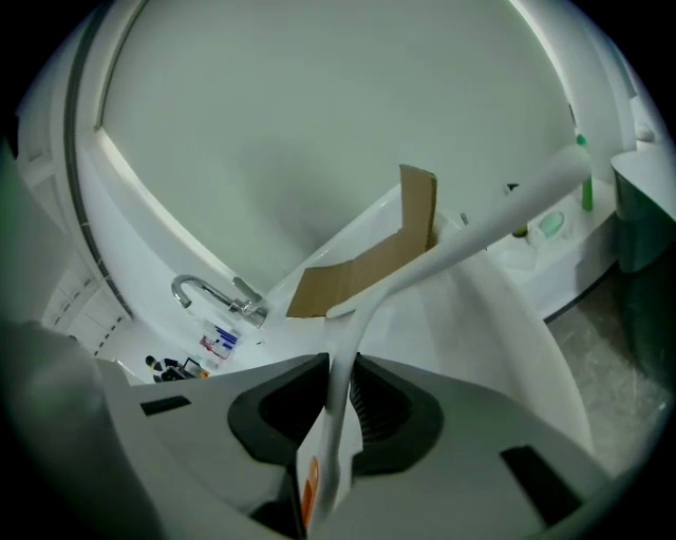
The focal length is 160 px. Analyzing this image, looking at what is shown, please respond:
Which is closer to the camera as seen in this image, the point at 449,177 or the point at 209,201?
the point at 449,177

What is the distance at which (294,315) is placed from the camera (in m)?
0.238

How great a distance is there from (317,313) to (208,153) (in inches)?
25.54

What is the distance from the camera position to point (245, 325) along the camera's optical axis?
0.587 meters

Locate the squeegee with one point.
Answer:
(465, 232)

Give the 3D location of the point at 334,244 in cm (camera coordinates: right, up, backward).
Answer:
(-0.9, 5.3, -30.9)

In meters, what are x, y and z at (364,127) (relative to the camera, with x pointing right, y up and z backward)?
(0.066, 0.370, -0.323)

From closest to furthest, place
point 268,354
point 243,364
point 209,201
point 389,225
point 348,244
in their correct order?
point 389,225
point 348,244
point 268,354
point 243,364
point 209,201

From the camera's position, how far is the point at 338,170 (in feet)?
1.315

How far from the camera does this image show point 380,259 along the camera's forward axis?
0.760 feet

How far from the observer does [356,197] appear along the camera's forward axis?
442mm

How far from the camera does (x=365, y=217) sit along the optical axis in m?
0.273

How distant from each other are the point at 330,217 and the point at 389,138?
0.928ft

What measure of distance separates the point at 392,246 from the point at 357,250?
0.073 m

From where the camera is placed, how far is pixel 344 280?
0.269m

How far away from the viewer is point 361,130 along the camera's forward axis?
12.96 inches

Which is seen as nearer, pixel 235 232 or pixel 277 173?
pixel 277 173

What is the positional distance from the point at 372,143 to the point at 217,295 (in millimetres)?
586
